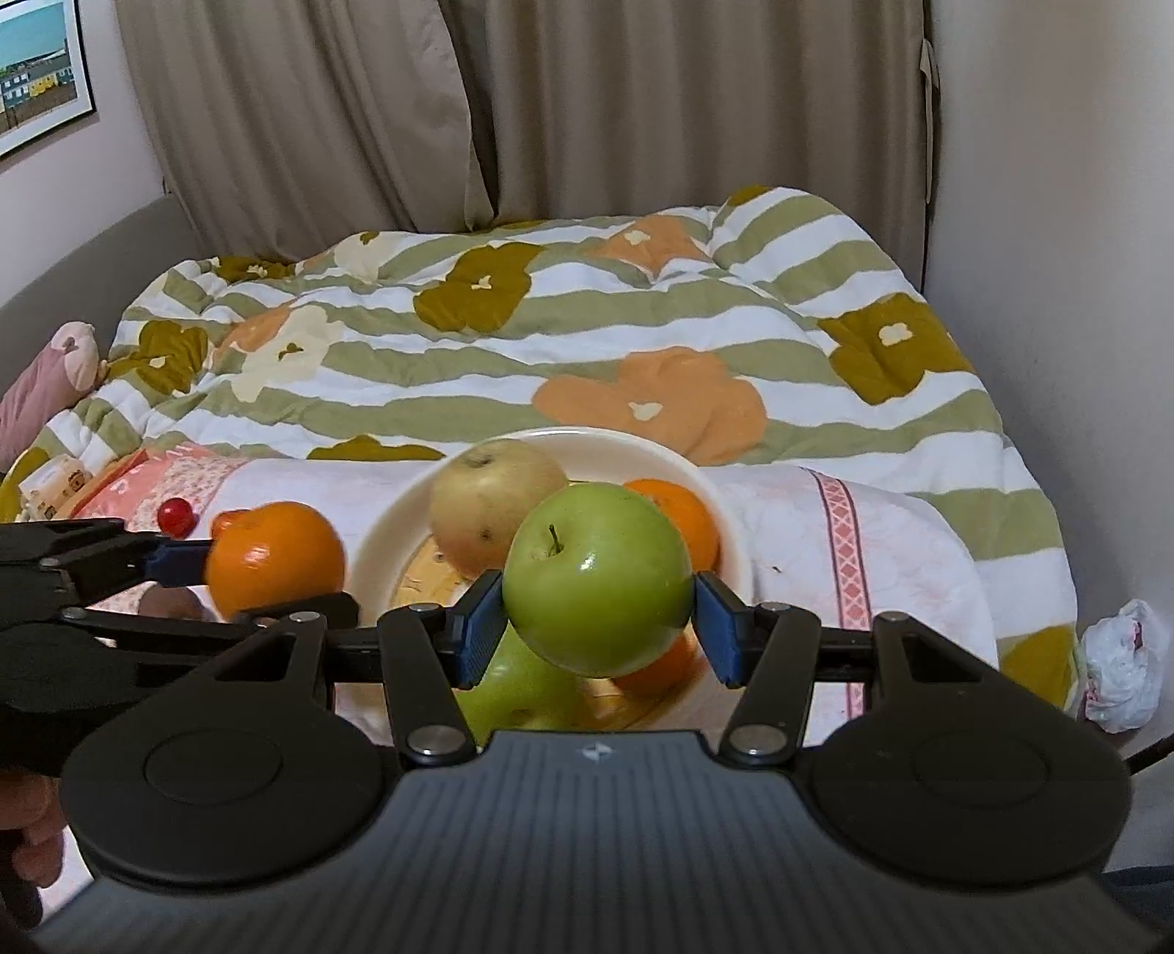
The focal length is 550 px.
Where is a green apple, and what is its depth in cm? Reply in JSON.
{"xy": [596, 588], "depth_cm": 11.8}
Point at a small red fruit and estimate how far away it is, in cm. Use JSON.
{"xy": [177, 518], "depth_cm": 33.2}
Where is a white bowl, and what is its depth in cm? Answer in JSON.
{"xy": [588, 452], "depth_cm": 31.0}
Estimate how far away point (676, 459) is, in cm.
28.3
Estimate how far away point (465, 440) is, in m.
0.654
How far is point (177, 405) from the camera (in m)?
0.860
